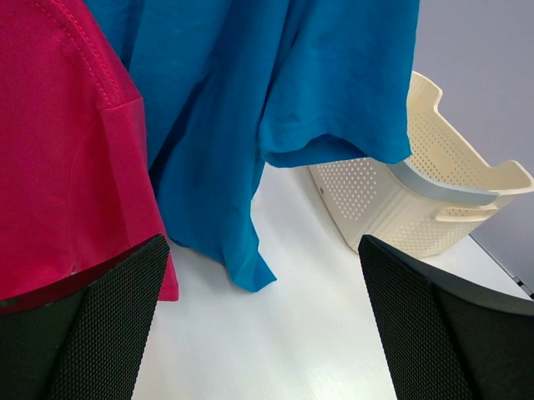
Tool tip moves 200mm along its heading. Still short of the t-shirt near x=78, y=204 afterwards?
no
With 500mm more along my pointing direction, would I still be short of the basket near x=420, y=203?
no
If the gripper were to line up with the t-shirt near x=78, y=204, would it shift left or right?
left
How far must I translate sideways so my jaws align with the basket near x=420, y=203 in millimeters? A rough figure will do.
right: 206mm
